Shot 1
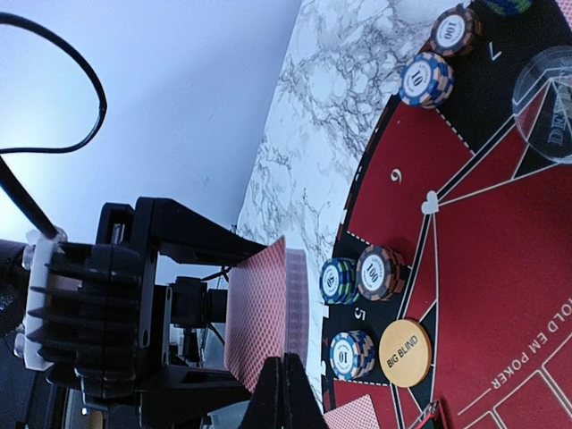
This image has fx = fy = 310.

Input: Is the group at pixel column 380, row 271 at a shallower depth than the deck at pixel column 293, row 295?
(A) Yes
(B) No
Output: (B)
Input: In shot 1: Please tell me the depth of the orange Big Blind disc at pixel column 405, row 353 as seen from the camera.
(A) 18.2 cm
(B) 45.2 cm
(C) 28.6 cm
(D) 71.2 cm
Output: (A)
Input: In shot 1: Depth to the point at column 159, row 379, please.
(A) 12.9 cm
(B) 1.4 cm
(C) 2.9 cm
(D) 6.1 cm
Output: (A)
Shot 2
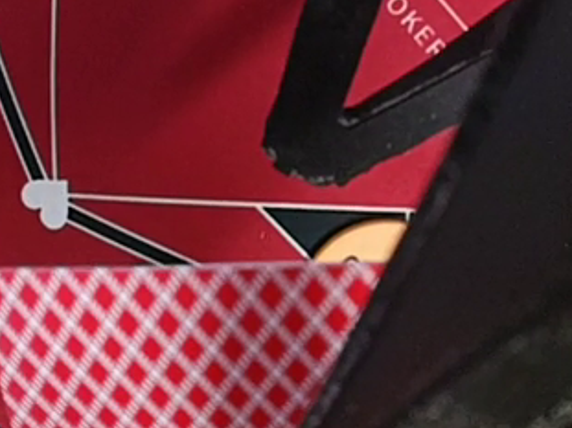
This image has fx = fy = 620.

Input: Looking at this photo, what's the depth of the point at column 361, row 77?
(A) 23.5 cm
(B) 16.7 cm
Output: (B)
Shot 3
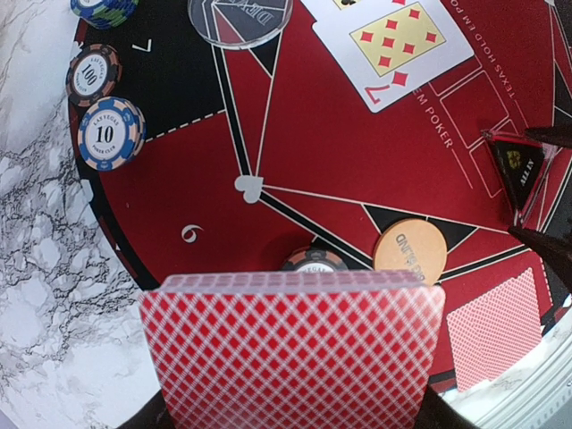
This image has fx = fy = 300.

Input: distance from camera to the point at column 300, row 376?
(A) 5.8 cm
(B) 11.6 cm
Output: (A)
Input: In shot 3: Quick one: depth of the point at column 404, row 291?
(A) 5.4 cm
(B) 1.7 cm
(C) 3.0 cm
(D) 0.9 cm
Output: (A)
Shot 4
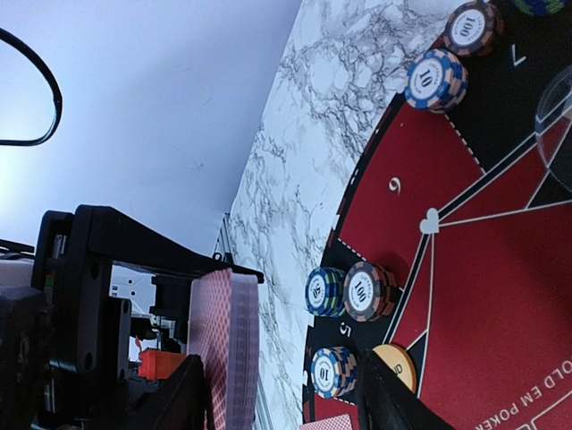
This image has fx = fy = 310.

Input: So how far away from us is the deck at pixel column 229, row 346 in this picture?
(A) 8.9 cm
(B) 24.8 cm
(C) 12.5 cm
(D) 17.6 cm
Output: (A)
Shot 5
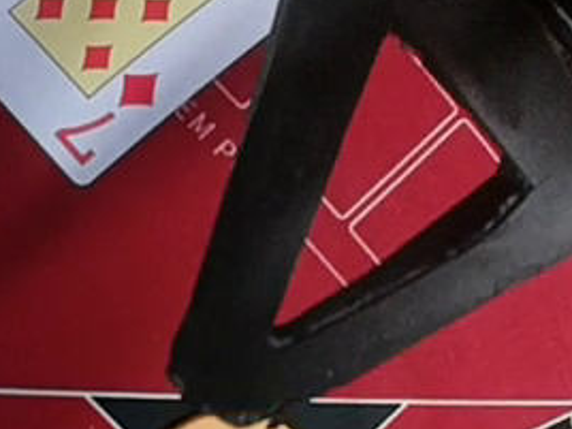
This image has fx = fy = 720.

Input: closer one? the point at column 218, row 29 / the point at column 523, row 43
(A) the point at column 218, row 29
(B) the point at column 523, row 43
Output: (B)
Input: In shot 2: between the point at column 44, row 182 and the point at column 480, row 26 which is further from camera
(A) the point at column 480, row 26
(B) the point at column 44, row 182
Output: (B)
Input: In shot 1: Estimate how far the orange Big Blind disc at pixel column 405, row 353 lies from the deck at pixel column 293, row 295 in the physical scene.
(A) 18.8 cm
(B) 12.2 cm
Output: (B)
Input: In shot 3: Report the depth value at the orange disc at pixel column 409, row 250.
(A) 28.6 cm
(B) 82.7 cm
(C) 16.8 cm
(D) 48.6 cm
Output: (C)
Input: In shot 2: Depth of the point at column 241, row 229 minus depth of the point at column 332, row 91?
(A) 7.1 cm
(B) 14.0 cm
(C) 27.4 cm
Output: (A)
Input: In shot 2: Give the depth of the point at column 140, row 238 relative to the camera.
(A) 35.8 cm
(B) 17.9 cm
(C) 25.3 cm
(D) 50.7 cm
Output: (B)
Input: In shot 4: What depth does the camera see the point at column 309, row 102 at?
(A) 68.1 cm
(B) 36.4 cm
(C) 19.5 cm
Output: (B)
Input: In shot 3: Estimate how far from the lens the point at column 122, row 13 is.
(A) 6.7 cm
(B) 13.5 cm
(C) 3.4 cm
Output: (B)
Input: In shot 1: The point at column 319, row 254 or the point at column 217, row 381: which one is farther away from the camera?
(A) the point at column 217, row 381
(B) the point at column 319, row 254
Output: (B)
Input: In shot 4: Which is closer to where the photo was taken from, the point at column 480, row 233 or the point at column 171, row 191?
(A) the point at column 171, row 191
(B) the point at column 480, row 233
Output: (B)
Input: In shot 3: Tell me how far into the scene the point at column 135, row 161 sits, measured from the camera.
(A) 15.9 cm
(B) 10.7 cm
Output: (A)
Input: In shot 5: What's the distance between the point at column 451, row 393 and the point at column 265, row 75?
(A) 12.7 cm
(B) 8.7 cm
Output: (A)
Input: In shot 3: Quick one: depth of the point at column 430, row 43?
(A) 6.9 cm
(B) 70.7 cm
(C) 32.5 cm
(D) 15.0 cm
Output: (D)
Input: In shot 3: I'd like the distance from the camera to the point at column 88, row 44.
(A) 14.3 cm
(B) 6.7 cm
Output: (A)
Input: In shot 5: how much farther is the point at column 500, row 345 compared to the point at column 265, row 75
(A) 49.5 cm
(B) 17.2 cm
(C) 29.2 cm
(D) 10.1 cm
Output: (D)
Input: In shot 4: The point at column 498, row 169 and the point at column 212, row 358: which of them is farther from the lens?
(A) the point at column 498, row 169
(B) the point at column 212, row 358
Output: (A)
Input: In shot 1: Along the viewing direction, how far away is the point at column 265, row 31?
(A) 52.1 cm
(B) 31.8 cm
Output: (A)
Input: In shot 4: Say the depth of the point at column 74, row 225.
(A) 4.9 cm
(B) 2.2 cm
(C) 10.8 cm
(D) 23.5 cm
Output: (C)
